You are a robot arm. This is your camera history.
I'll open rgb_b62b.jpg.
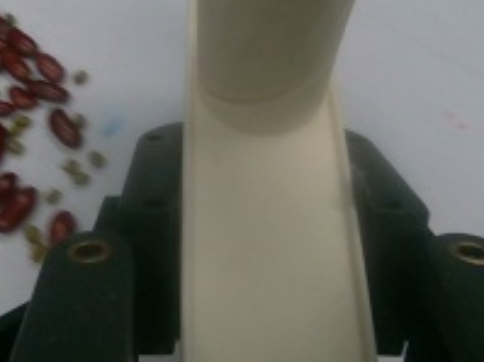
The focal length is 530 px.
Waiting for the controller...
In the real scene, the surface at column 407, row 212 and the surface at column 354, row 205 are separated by 0.9 cm, point to point.
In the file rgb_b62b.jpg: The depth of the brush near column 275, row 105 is 9.5 cm.
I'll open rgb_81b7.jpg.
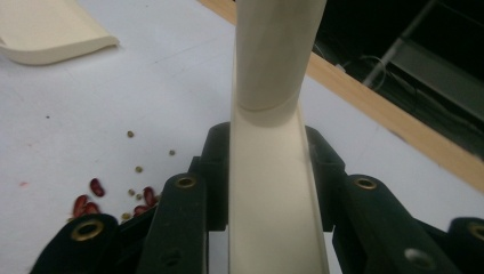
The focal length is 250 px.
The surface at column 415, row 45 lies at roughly 127.6 cm from the camera.
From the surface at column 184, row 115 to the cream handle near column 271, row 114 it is 16.6 cm.
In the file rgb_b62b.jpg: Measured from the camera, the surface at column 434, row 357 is 7.0 cm away.
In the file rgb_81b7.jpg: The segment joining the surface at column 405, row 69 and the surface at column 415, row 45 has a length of 13.2 cm.
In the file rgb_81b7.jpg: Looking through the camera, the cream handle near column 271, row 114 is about 9.6 cm away.
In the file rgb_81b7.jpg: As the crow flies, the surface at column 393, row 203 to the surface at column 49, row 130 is 24.3 cm.
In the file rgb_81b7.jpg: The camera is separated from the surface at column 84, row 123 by 21.4 cm.
